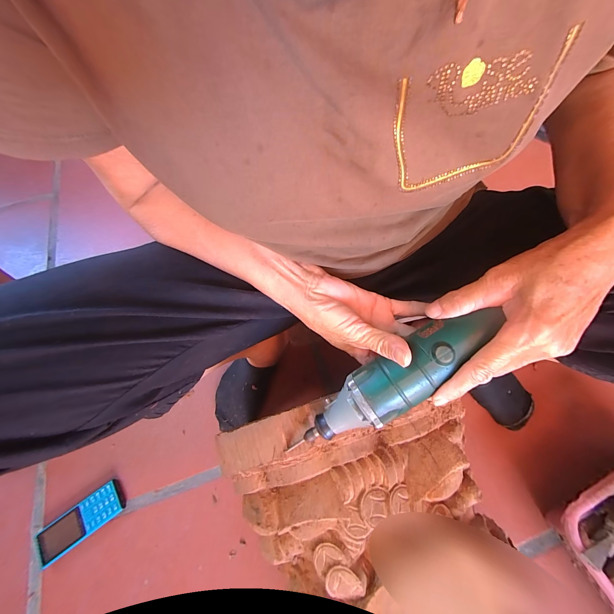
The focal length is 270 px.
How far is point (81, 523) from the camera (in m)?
0.418
